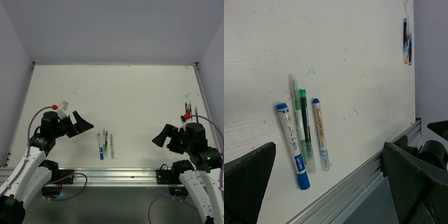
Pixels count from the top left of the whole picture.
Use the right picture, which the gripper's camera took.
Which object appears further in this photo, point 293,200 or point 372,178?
point 372,178

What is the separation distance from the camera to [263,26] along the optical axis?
0.237 metres

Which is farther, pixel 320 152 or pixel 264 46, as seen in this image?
pixel 320 152

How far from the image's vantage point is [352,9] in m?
0.382

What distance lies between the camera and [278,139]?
26.3 centimetres

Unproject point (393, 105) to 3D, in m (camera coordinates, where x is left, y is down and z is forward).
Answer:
(-0.184, -0.021, 0.574)

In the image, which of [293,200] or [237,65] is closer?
[237,65]

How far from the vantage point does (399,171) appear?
108 millimetres

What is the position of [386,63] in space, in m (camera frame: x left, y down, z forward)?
(-0.146, -0.138, 0.519)

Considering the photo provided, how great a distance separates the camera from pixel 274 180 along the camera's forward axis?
0.852ft

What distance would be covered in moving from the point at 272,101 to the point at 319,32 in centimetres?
14.9

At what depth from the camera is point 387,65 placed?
52.2 cm

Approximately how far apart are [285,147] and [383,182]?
0.372 m

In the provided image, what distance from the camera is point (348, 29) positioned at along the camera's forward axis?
37.4 cm

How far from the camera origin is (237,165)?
0.096m

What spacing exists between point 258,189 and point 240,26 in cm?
19.1

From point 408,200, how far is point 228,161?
20.2 centimetres

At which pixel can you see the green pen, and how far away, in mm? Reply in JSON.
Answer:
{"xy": [305, 122], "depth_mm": 290}

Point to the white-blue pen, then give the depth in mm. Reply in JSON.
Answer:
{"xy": [293, 144], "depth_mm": 267}

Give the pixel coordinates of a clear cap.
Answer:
(325, 160)
